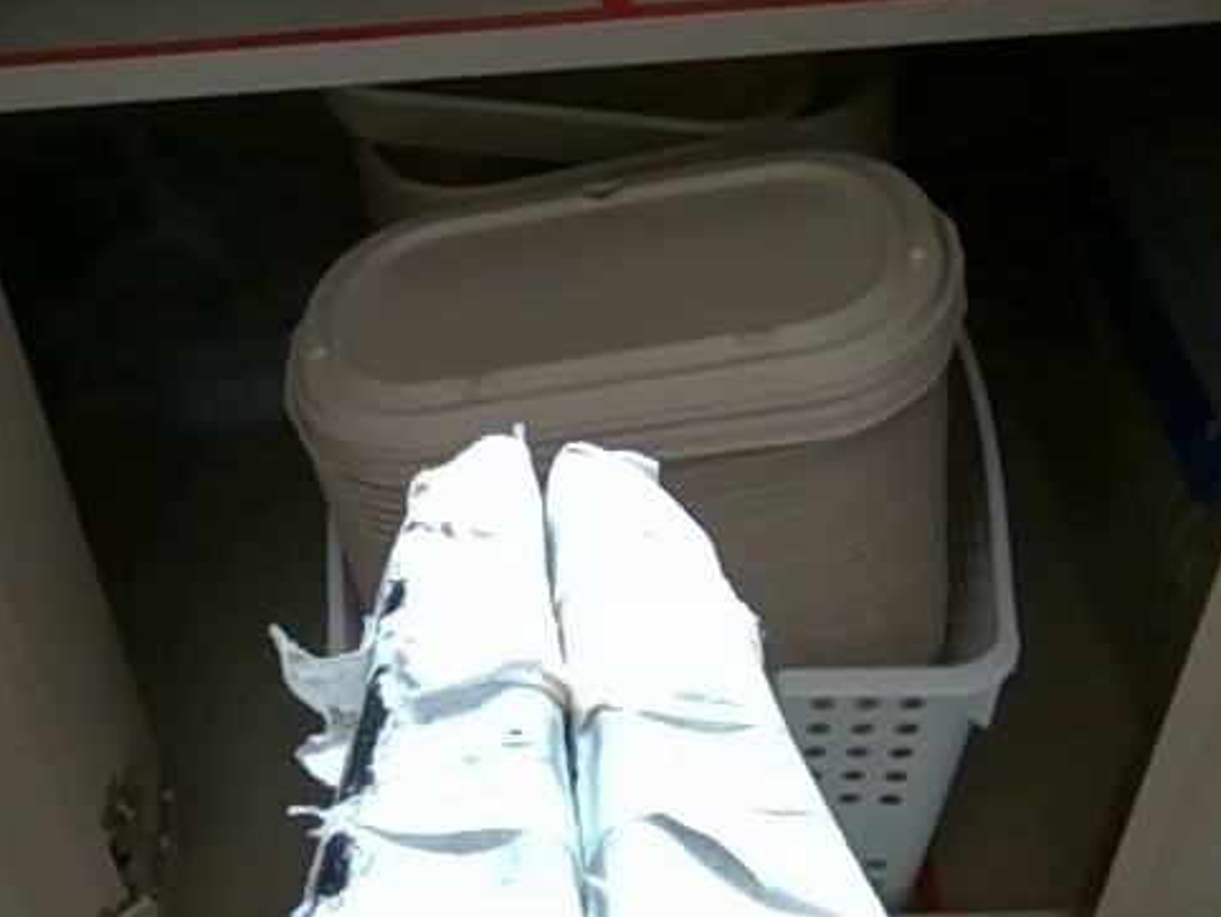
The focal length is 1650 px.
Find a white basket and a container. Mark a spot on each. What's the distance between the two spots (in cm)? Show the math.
White basket: at (877, 718), depth ~ 62.3 cm
Container: at (697, 312), depth ~ 56.3 cm
Gap in the image plane ~ 16.3 cm
Depth gap = 62.3 - 56.3 = 6.0 cm
Distance = sqrt(gap in the image plane**2 + depth gap**2) = sqrt(16.3**2 + 6.0**2) = 17.4 cm
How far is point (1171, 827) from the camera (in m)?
0.61
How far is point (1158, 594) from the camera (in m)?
0.73
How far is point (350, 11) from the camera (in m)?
0.54
